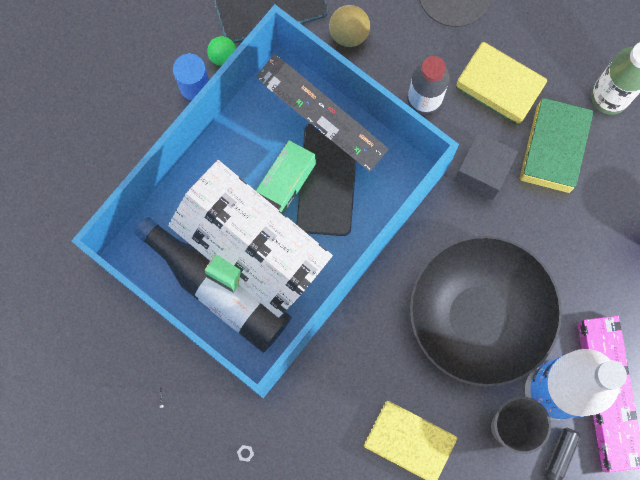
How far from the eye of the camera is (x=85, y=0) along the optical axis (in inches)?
62.19

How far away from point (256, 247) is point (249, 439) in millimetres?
274

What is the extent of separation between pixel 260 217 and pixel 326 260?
3.82 inches

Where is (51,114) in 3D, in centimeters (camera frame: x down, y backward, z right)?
(-17.3, -154.8, -37.0)

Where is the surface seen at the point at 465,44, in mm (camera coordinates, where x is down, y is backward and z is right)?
(-273, -1568, 203)

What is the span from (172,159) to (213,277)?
186 millimetres

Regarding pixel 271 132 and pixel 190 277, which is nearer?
pixel 190 277

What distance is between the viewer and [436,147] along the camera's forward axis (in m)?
1.464

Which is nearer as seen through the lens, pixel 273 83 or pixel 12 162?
pixel 273 83

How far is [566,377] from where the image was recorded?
4.177ft

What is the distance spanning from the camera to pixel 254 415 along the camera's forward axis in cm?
147.1

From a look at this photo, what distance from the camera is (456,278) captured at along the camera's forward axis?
58.84 inches

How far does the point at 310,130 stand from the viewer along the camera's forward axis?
5.027 ft

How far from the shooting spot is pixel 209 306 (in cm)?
145.2

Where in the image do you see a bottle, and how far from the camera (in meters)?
(210,292), 1.441 meters

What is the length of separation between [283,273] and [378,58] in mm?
382

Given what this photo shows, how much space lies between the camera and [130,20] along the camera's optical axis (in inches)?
61.97

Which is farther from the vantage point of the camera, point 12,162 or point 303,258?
point 12,162
